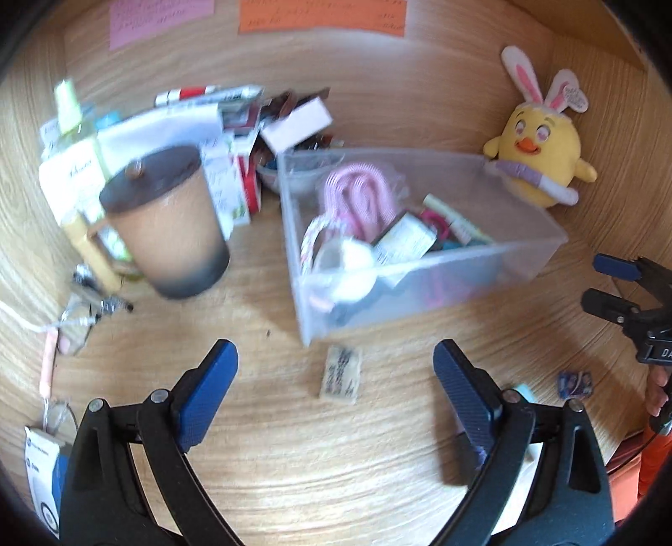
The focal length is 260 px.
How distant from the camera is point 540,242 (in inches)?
6.52

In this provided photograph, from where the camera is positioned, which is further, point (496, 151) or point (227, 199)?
point (496, 151)

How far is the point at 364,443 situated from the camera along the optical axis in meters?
0.140

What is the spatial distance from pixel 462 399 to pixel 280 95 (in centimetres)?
31.9

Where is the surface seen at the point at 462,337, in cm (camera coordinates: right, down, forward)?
(10.5, 5.5, 19.2)

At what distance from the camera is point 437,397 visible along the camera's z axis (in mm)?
160

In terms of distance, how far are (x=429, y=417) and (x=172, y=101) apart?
408 mm

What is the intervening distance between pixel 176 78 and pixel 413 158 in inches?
12.17

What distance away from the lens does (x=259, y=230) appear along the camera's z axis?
269mm

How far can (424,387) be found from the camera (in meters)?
0.166

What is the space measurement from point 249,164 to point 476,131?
1.242ft

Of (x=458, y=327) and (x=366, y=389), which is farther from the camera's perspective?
(x=458, y=327)

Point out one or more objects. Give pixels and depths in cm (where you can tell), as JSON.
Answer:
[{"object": "clear bin", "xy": [420, 290]}, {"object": "eraser", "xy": [341, 374], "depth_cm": 16.2}]

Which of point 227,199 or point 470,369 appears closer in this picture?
point 470,369

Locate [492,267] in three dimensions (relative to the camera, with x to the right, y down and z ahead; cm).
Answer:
(12.0, -0.4, 17.2)

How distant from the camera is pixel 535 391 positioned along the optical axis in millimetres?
154

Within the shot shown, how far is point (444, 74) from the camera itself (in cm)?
27.3

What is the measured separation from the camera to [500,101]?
30.8 cm
